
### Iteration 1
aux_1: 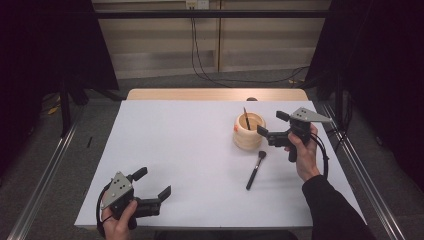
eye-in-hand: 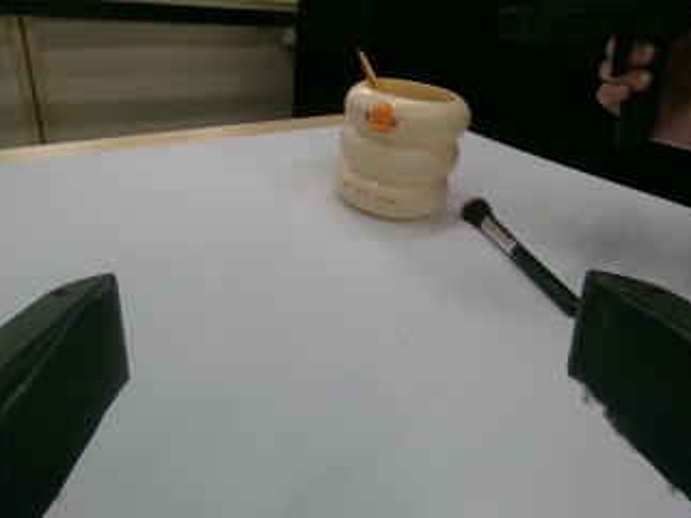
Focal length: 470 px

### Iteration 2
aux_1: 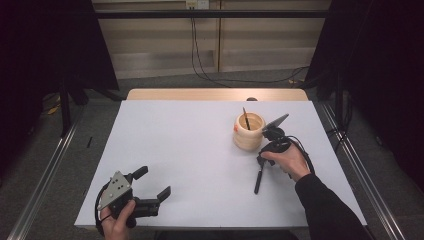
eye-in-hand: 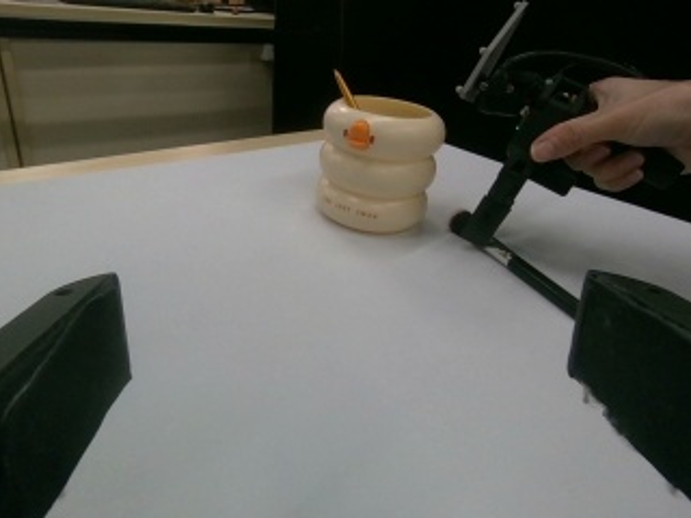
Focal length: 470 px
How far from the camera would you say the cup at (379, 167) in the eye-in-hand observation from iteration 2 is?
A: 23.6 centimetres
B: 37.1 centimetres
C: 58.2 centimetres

B

